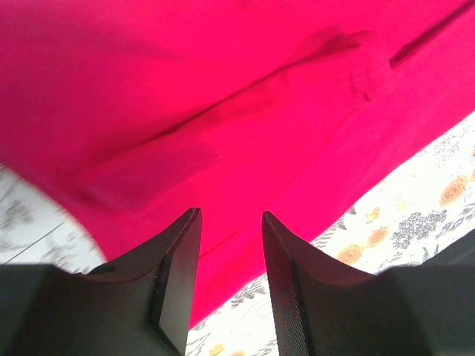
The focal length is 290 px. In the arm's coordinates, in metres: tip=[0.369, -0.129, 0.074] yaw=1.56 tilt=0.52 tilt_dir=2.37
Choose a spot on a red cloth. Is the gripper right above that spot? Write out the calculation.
Red cloth: at (147, 110)
Going straight down, the gripper lands at: (204, 178)
Gap right in the image ~ -0.029 m
Gap up in the image ~ 0.046 m
Image right, in the arm's axes = (cos(yaw), sin(yaw)) = (cos(1.56), sin(1.56)) = (0.011, 1.000)
Image up, in the arm's axes = (-sin(yaw), cos(yaw)) = (-1.000, 0.011)
Move = gap right * image right + gap up * image up = -0.029 * (0.011, 1.000) + 0.046 * (-1.000, 0.011) = (-0.046, -0.028) m
Goal = tip + move = (0.369, -0.129) + (-0.046, -0.028) = (0.323, -0.157) m
Distance to move = sqrt((-0.046)**2 + (-0.028)**2) = 0.054 m
Lined up (within 0.02 m)? 0.054 >= 0.02, so no
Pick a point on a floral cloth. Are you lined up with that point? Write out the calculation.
Floral cloth: at (421, 208)
Going straight down, the gripper lands at: (204, 178)
Gap right in the image ~ 0.252 m
Gap up in the image ~ -0.094 m
Image right, in the arm's axes = (cos(yaw), sin(yaw)) = (cos(1.56), sin(1.56)) = (0.011, 1.000)
Image up, in the arm's axes = (-sin(yaw), cos(yaw)) = (-1.000, 0.011)
Move = gap right * image right + gap up * image up = 0.252 * (0.011, 1.000) + (-0.094) * (-1.000, 0.011) = (0.097, 0.251) m
Goal = tip + move = (0.369, -0.129) + (0.097, 0.251) = (0.466, 0.122) m
Distance to move = sqrt(0.097**2 + 0.251**2) = 0.269 m
Lined up (within 0.02 m)? 0.269 >= 0.02, so no
